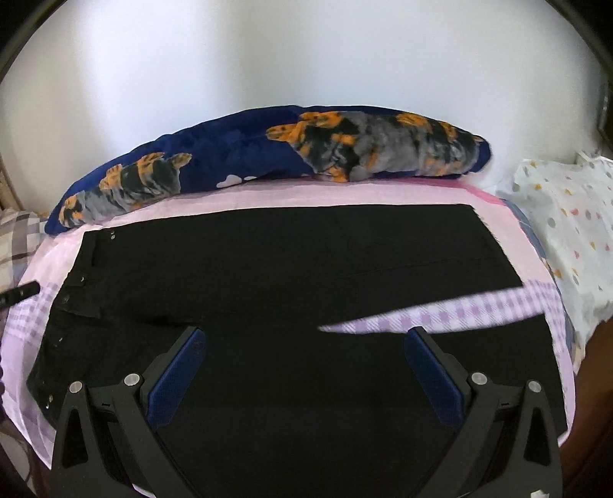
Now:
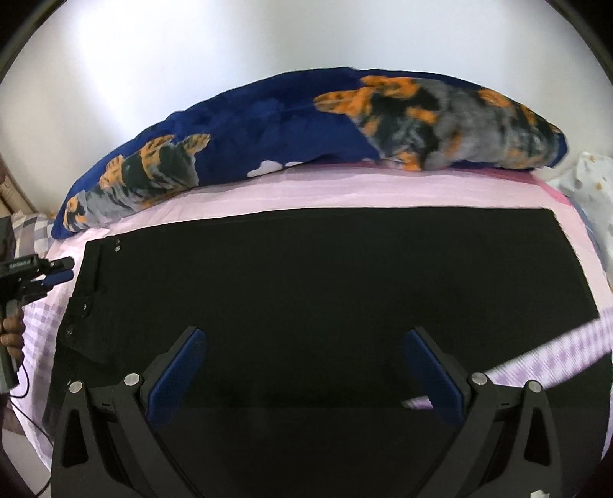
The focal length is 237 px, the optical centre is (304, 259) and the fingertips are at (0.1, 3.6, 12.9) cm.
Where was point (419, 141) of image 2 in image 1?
[342, 158]
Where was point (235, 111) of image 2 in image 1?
[210, 138]
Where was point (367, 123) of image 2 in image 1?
[302, 147]
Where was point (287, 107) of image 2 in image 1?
[246, 136]
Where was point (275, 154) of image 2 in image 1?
[237, 170]
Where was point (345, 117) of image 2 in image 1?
[286, 144]
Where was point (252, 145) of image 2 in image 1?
[221, 163]
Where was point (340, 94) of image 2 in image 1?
[284, 127]
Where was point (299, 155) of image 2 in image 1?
[254, 171]
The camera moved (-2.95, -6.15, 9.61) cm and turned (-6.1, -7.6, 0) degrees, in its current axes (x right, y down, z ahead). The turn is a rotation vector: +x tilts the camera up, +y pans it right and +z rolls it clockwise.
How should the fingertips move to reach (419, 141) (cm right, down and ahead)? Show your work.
In image 1: (342, 158)
Lens distortion: too large to triangulate
Depth by eye ≈ 23.7 cm
Right of the camera ≈ 13.9 cm
Down from the camera ≈ -14.3 cm
Offset = (right, down, depth) - fingertips = (13.9, -14.3, 23.7) - (0.1, 3.6, 12.9) = (13.8, -17.9, 10.8) cm
Between the fingers? no
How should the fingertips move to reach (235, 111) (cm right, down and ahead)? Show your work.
In image 1: (210, 138)
Lens distortion: too large to triangulate
Depth by eye ≈ 23.6 cm
Right of the camera ≈ -8.4 cm
Down from the camera ≈ -17.8 cm
Offset = (right, down, depth) - fingertips = (-8.4, -17.8, 23.6) - (0.1, 3.6, 12.9) = (-8.5, -21.4, 10.7) cm
Between the fingers? no
